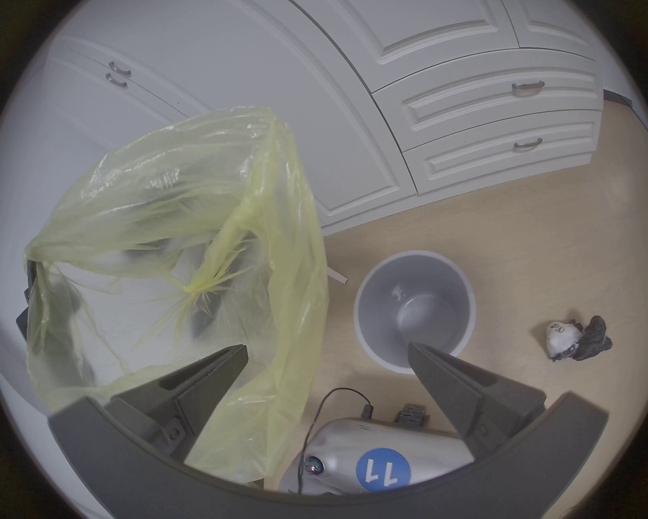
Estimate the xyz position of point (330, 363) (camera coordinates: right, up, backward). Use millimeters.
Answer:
(28, -383, -588)

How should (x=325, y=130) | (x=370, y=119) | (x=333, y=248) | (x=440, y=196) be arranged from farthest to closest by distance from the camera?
(x=333, y=248), (x=440, y=196), (x=325, y=130), (x=370, y=119)

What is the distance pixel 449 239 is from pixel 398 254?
1.001ft

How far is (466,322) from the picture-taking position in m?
0.231

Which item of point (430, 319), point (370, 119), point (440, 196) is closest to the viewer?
point (370, 119)

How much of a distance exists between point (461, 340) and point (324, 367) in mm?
519

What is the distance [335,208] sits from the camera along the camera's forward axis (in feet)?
2.223

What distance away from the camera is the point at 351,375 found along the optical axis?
52.3cm

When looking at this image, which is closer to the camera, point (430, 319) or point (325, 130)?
point (325, 130)

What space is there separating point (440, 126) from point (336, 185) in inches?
14.11

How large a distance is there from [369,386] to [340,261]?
0.497 meters

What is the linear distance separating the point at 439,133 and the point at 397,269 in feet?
1.225

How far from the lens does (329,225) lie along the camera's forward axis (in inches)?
31.14

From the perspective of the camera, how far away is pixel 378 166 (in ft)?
1.557

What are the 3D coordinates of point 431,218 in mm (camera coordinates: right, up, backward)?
(391, 151, -562)

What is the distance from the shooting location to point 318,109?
339 mm

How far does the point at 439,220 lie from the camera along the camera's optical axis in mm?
537

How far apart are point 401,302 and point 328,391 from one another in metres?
0.416

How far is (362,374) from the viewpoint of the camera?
50.1 cm

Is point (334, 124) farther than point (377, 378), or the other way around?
point (377, 378)

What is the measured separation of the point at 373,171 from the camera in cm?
49.4

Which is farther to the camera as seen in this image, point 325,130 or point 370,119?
point 325,130

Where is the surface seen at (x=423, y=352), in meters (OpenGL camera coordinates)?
(0.051, -0.047, -0.074)
